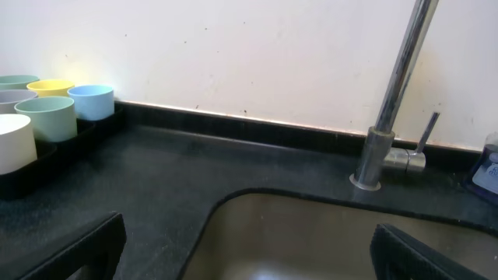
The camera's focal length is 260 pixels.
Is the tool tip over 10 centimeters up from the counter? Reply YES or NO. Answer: YES
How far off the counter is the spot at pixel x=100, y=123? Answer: about 4 centimeters
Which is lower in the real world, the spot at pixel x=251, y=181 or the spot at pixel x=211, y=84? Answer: the spot at pixel x=251, y=181
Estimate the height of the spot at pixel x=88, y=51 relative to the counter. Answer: about 14 centimeters
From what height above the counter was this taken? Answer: about 24 centimeters
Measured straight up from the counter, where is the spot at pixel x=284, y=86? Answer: about 11 centimeters
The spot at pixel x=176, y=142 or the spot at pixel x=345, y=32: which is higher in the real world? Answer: the spot at pixel x=345, y=32
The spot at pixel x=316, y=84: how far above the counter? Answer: about 12 centimeters
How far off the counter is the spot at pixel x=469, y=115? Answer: about 10 centimeters
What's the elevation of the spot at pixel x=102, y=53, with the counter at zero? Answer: about 14 centimeters
